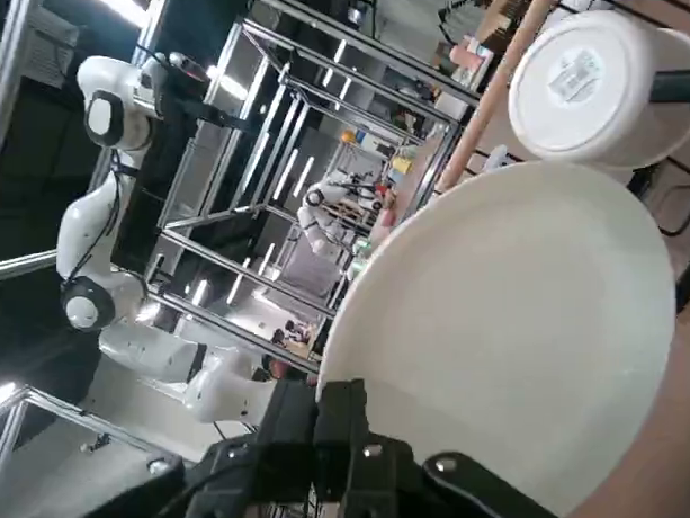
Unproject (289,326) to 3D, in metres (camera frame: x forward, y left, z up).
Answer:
(6.736, 0.852, -1.038)

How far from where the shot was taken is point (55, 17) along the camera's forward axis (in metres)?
2.772

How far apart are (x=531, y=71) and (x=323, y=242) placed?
2.570 m

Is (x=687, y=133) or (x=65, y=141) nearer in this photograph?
(x=687, y=133)

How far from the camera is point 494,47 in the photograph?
2.423 m

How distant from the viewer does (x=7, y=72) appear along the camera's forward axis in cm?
118.2

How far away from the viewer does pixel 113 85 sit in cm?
88.2

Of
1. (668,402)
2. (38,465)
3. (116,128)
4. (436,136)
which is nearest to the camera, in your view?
(668,402)

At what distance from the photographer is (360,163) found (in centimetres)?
538.5

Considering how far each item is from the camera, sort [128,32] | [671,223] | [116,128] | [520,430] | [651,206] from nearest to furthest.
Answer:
[520,430] < [671,223] < [651,206] < [116,128] < [128,32]

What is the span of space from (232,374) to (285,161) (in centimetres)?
439.4

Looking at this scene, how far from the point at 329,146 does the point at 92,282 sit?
4717 mm

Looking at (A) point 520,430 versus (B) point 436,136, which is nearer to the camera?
(A) point 520,430

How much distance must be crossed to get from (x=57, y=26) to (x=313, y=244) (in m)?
2.145

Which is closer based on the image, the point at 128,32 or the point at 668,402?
the point at 668,402

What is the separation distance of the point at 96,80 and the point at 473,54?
7.295 ft

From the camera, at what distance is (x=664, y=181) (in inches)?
14.39

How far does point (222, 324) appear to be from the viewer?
1741mm

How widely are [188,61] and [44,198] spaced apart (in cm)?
332.2

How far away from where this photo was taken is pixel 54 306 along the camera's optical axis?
432.4 centimetres

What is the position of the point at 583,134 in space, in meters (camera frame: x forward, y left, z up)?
(0.256, -0.141, 0.074)

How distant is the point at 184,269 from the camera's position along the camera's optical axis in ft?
19.710

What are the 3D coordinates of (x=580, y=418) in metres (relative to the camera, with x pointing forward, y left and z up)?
(0.207, -0.114, -0.077)
